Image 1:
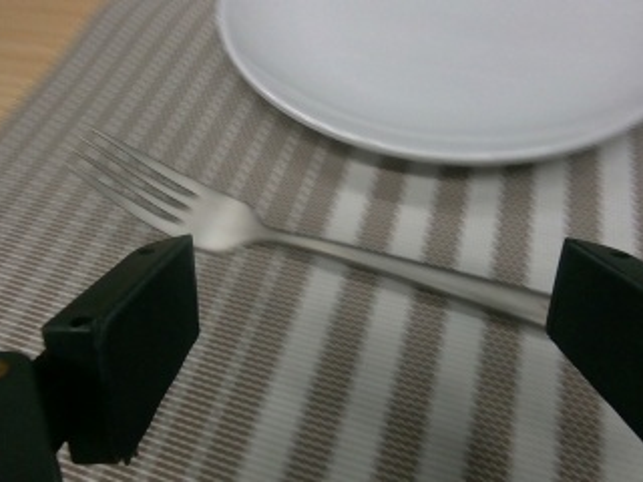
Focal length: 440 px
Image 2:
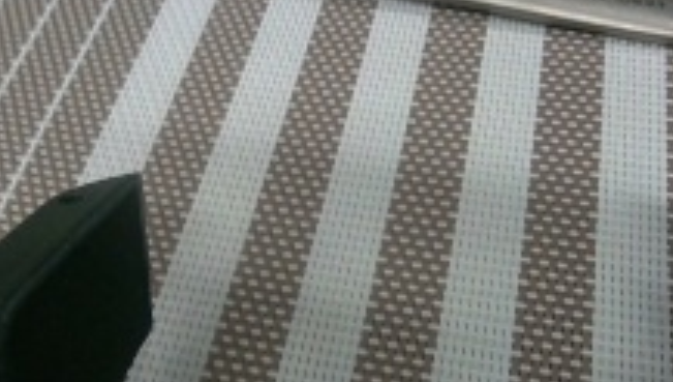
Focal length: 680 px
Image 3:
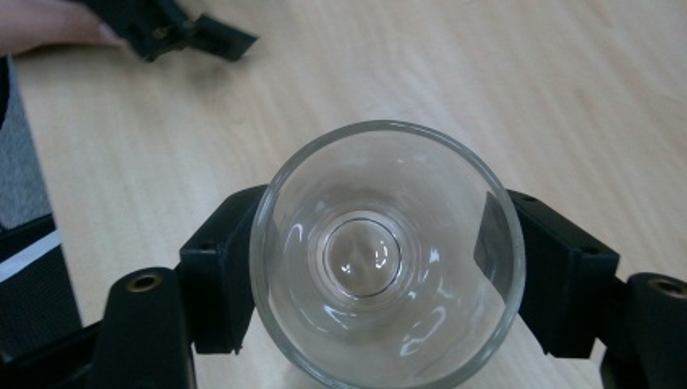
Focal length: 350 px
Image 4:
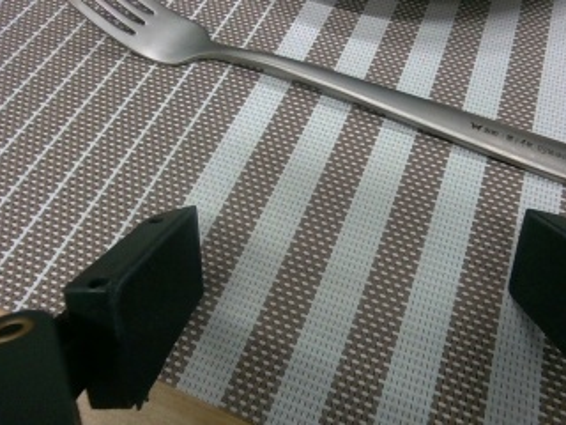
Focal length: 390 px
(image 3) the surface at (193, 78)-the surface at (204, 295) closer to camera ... surface at (204, 295)
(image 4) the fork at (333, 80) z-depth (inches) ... 5
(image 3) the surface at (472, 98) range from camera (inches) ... 10
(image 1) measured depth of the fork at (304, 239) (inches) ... 6
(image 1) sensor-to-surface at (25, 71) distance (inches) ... 8
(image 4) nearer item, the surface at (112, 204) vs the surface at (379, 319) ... surface at (379, 319)
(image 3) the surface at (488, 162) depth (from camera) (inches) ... 9
